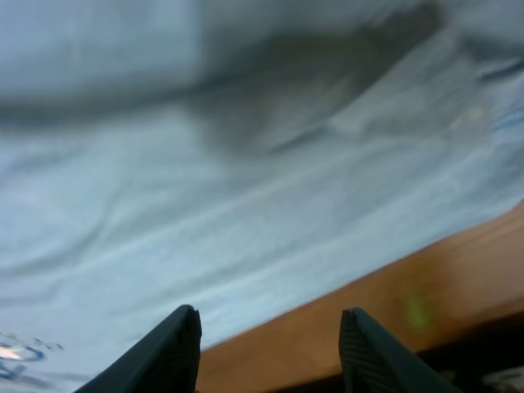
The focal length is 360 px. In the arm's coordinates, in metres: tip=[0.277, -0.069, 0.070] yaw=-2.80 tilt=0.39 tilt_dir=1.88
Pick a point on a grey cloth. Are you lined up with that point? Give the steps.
Grey cloth: pixel (202, 153)
Going straight down, the gripper lands at: (271, 145)
Gap right in the image: about -0.029 m
Gap up in the image: about -0.004 m
Image right, in the arm's axes = (cos(yaw), sin(yaw)) = (cos(-2.80), sin(-2.80)) = (-0.942, -0.335)
Image up, in the arm's axes = (-sin(yaw), cos(yaw)) = (0.335, -0.942)
Move = gap right * image right + gap up * image up = -0.029 * (-0.942, -0.335) + (-0.004) * (0.335, -0.942) = (0.026, 0.013) m
Goal = tip + move = (0.277, -0.069) + (0.026, 0.013) = (0.303, -0.056) m
Length of the move = sqrt(0.026^2 + 0.013^2) = 0.029 m
Lined up (within 0.02 m)? 0.029 >= 0.02, so no
